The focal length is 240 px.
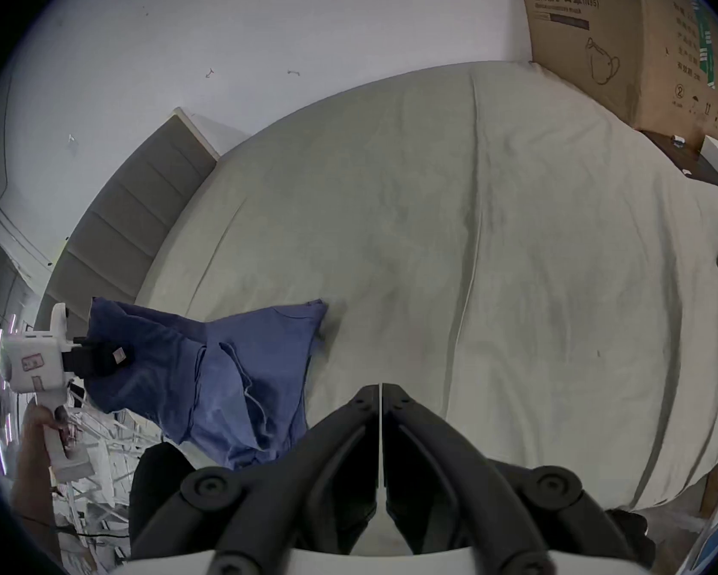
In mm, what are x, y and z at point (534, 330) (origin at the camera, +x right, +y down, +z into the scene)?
(151, 37, 172)

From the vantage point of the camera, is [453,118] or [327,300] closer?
[327,300]

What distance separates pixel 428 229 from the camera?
0.27 metres

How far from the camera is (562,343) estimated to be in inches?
6.09

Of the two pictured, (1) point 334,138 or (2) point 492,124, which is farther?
(1) point 334,138

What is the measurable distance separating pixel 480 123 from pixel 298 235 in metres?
0.38

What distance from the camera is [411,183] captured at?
0.32 meters

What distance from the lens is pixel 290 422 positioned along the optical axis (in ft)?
0.71

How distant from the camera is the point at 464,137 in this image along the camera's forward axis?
32.9 centimetres

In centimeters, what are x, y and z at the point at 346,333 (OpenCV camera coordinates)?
(-1.3, 4.7, 24.5)

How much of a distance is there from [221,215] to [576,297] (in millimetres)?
695

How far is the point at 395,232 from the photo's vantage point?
0.28m

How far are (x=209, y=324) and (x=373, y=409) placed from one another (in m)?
0.36

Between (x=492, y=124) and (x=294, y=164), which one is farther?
(x=294, y=164)

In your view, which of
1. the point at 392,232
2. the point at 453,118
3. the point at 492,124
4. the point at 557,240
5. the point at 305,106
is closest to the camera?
the point at 557,240

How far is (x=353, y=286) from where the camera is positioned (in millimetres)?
270

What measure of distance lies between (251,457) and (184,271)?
1.541 ft

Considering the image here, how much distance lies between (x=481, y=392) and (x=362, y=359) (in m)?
0.11

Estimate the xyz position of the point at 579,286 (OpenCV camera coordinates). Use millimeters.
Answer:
(208, -1, 167)

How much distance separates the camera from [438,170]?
1.015ft

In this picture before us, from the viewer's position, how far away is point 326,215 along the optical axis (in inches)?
13.83

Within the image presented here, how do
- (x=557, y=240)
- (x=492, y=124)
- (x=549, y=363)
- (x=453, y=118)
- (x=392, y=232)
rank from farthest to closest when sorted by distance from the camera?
(x=453, y=118) > (x=492, y=124) > (x=392, y=232) > (x=557, y=240) > (x=549, y=363)

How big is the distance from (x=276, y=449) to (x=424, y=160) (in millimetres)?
424
